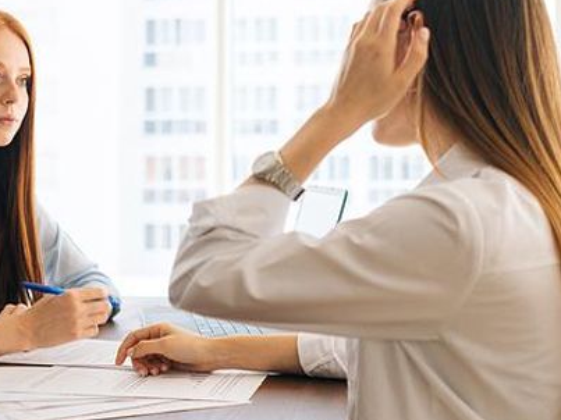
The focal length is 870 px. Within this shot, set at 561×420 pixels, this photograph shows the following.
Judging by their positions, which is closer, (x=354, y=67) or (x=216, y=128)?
(x=354, y=67)

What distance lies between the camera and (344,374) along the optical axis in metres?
1.19

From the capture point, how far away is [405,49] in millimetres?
939

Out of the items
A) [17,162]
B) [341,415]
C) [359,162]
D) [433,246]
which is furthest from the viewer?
[359,162]

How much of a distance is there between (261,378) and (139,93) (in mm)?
3157

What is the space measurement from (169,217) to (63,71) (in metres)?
0.88

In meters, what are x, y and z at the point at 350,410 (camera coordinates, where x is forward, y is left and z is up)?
(0.98, -0.08, -0.22)

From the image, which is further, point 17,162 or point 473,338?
point 17,162

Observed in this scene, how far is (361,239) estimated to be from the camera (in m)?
0.84

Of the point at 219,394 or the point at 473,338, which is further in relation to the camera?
the point at 219,394

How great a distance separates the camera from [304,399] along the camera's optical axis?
1.09 meters

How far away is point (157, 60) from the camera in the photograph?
4146 mm

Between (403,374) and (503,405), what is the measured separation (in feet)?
0.36

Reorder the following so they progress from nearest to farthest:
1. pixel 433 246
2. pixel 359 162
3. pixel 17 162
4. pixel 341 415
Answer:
pixel 433 246
pixel 341 415
pixel 17 162
pixel 359 162

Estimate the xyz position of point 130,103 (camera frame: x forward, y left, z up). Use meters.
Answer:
(4.17, 0.72, 0.52)

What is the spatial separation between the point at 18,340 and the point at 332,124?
0.65m

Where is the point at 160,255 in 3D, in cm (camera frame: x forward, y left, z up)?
(428, 58, -21)

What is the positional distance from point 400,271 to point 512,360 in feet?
0.57

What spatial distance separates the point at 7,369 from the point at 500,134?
0.76 m

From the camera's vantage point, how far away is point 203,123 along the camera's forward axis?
4.14 meters

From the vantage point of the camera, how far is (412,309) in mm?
856

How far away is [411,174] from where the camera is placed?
4.14 metres

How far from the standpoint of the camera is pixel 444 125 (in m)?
0.99
